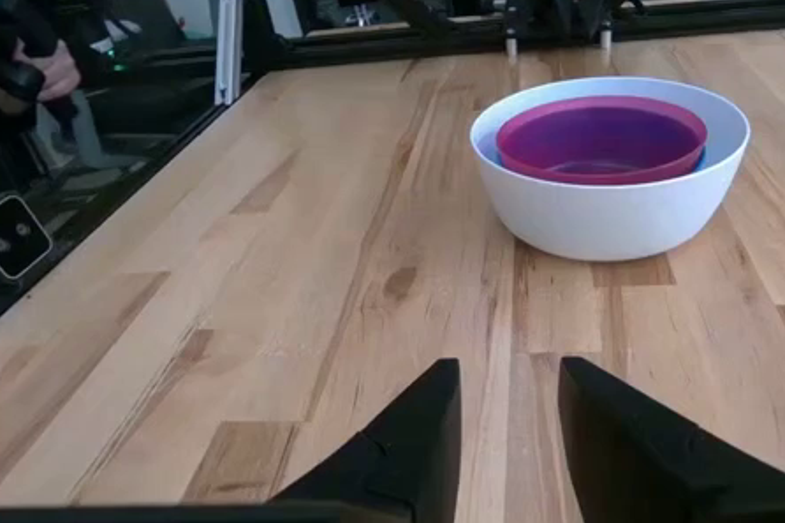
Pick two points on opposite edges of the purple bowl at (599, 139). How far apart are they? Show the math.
True size ~ 12.0 cm
Edges: (497, 140), (704, 140)
Apparent size = 704 - 497 = 207 px
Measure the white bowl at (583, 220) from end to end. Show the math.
True size ~ 13.6 cm
Edges: (479, 169), (738, 169)
Apparent size = 738 - 479 = 259 px
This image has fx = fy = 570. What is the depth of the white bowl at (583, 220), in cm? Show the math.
Distance = focal length * true size / apparent size = 570 * 13.6 / 259 = 29.9 cm
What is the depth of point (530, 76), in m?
0.597
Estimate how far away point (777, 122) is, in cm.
45.2
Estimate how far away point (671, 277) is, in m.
0.314
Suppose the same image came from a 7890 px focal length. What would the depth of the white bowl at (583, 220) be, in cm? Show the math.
Distance = focal length * true size / apparent size = 7890 * 13.6 / 259 = 414.3 cm
